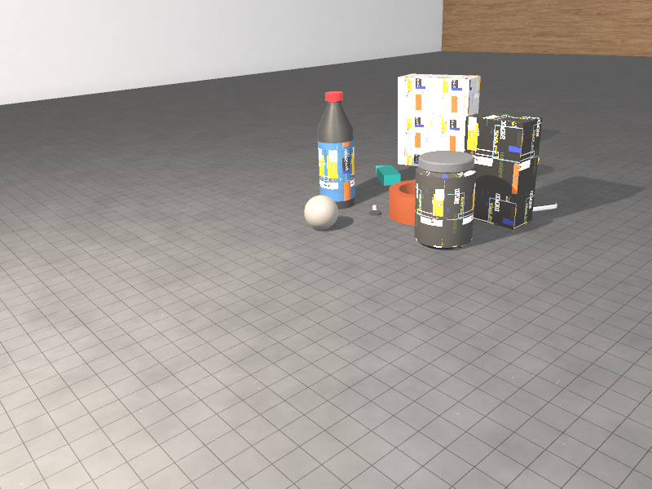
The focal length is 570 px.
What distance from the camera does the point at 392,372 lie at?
0.571 meters

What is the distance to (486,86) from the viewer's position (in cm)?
248.6

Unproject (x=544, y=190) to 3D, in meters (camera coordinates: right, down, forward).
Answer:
(0.424, -0.105, 1.097)

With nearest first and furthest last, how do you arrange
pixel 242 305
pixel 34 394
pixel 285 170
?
pixel 34 394 → pixel 242 305 → pixel 285 170

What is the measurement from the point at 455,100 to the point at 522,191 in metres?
0.368

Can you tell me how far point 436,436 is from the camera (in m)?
0.483

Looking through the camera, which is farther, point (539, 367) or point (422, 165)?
point (422, 165)

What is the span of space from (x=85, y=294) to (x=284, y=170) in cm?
64.2

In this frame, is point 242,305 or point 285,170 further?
point 285,170

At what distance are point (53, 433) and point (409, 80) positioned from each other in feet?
3.270

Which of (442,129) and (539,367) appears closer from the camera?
(539,367)

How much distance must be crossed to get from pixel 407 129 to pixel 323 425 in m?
0.903

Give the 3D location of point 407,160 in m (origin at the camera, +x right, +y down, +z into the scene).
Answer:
(0.187, -0.195, 1.306)

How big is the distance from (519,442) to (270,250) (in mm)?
498

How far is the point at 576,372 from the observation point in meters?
0.558

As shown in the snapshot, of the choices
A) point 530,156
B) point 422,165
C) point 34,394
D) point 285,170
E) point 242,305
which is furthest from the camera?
point 285,170

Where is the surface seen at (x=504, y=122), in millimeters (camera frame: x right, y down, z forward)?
(275, -187, 868)

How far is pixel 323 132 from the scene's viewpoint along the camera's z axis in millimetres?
996

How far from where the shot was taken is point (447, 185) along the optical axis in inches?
31.70

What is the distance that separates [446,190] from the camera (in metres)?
0.808

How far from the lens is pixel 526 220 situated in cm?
93.4

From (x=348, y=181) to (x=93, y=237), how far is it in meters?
0.453

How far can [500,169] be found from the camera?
898 mm
